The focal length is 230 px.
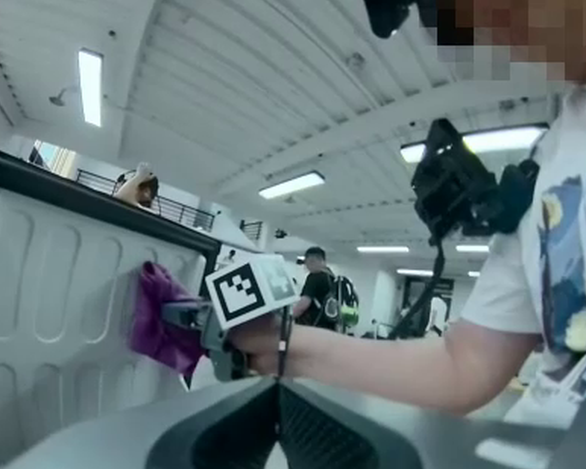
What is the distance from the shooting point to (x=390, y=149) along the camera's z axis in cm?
228.6

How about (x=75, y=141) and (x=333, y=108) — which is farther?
(x=75, y=141)

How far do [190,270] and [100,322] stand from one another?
0.525 feet

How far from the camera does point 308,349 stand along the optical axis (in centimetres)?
23.3

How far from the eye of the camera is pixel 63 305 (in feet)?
0.603

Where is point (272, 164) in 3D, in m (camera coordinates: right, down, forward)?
(-0.258, -0.917, 2.945)

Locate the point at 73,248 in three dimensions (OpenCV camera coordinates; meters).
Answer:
(-0.258, 0.007, 0.200)

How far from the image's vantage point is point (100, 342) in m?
0.221

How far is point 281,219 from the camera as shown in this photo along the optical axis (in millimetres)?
4319

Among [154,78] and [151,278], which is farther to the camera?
[154,78]

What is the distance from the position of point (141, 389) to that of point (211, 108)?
98.86 inches

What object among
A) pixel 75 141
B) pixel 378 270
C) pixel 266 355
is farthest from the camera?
pixel 378 270

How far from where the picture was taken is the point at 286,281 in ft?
0.866

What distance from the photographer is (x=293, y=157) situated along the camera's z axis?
8.807ft

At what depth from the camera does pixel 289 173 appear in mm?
3115

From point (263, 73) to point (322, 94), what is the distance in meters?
0.522

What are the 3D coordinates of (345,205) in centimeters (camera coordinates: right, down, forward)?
(86.5, -48.4, 376.7)

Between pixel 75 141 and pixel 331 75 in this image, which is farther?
pixel 75 141

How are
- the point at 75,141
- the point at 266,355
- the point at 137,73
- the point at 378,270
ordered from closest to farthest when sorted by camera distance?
the point at 266,355
the point at 137,73
the point at 75,141
the point at 378,270

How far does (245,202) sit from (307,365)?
3977 millimetres

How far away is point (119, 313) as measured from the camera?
0.249 metres

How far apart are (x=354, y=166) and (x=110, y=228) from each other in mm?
2765

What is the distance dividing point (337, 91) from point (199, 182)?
2.891m
